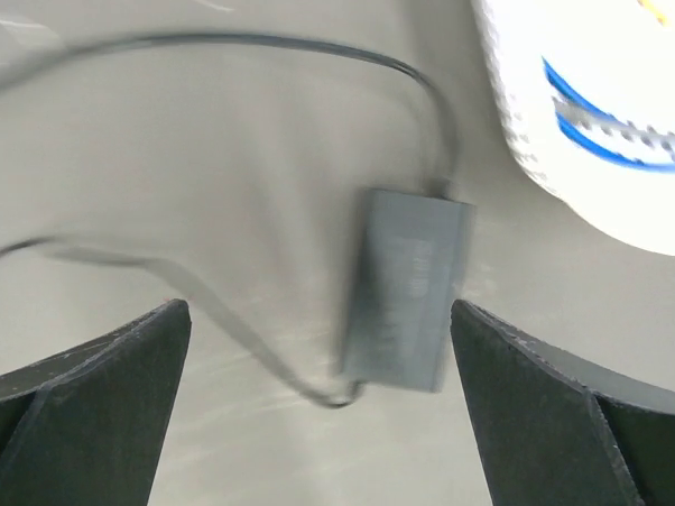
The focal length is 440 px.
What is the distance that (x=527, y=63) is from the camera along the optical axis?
18.5 cm

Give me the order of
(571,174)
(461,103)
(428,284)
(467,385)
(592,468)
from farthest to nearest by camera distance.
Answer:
(461,103) → (428,284) → (571,174) → (467,385) → (592,468)

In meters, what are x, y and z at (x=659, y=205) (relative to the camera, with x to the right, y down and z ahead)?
(0.158, -0.023, 0.215)

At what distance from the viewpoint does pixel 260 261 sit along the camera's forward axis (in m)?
0.28

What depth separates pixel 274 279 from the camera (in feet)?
0.92

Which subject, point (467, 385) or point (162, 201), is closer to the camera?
point (467, 385)

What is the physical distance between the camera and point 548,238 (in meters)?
0.28

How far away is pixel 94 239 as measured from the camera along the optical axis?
28.1cm

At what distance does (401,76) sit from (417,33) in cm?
2.9

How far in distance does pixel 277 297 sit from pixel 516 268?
0.15 metres

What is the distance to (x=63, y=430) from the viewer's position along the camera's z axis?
76mm

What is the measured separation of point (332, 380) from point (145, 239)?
15.1 centimetres

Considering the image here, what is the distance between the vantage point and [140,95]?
277mm

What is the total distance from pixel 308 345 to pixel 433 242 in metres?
0.10

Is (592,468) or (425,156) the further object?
(425,156)

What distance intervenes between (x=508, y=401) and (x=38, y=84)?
12.81 inches

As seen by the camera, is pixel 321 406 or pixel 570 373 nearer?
pixel 570 373

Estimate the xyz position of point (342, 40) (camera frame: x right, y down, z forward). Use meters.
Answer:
(0.003, -0.132, 0.272)

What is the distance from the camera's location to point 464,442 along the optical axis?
281 mm

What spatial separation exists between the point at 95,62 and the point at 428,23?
0.21m

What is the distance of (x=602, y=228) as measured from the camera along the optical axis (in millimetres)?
189

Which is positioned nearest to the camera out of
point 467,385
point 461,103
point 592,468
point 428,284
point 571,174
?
point 592,468

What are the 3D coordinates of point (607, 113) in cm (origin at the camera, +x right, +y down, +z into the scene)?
(16.2, -8.3, 26.3)
